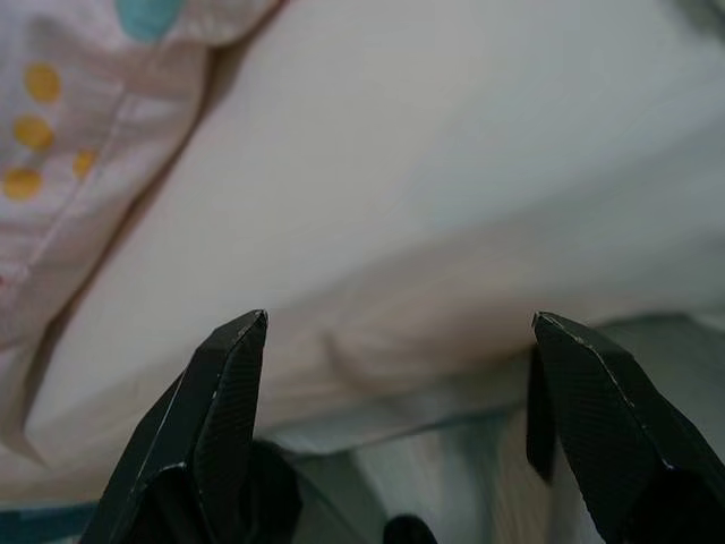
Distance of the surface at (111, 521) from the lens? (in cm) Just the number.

6.0

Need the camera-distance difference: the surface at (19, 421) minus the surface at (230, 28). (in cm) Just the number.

10.2

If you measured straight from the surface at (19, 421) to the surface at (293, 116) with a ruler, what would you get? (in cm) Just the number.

27.1

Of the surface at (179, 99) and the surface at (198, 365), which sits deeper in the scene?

surface at (179, 99)

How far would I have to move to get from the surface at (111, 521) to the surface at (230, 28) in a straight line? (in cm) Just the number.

18.8

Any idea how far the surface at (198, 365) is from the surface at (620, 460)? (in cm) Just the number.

7.5

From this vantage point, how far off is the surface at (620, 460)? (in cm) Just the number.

7.6

